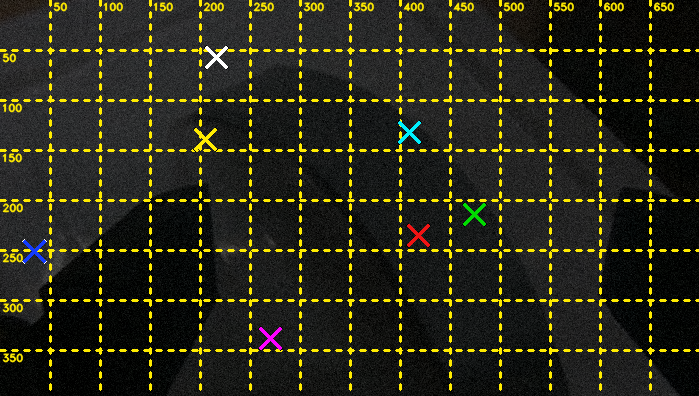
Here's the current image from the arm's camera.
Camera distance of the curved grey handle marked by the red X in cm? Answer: 8.7 cm
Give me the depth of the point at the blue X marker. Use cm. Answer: 13.2 cm
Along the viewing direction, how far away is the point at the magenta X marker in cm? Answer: 12.6 cm
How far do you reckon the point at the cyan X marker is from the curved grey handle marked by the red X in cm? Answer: 2.3 cm
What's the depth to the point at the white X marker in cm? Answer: 16.0 cm
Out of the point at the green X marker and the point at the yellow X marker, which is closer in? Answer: The point at the green X marker
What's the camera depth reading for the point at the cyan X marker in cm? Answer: 9.9 cm
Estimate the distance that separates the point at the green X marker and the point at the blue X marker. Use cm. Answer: 11.1 cm
